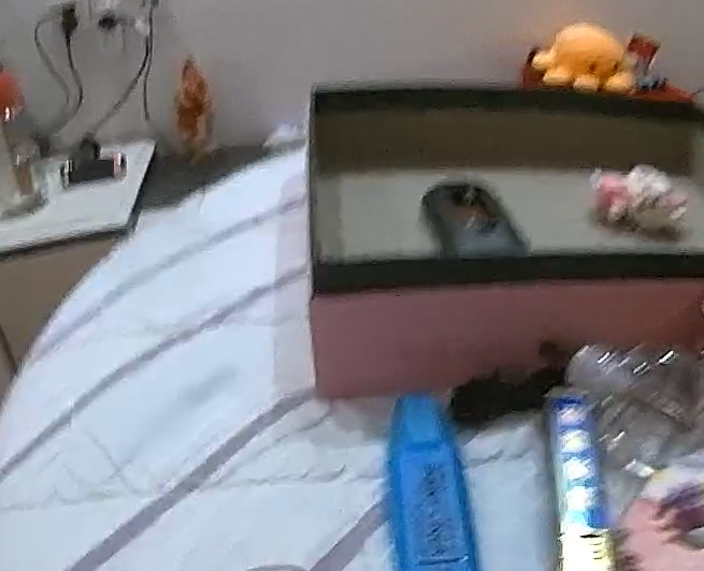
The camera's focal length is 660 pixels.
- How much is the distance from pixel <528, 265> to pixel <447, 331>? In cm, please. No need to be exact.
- Around 4 centimetres.
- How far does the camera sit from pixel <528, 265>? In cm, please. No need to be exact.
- 23 centimetres.
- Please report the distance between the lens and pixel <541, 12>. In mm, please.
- Pixel <541, 12> sits about 1333 millimetres away.
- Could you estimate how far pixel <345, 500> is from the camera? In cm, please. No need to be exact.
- 21 centimetres, roughly.
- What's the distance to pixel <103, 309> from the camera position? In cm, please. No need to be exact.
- About 31 centimetres from the camera.
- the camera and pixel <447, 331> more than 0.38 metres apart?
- No.
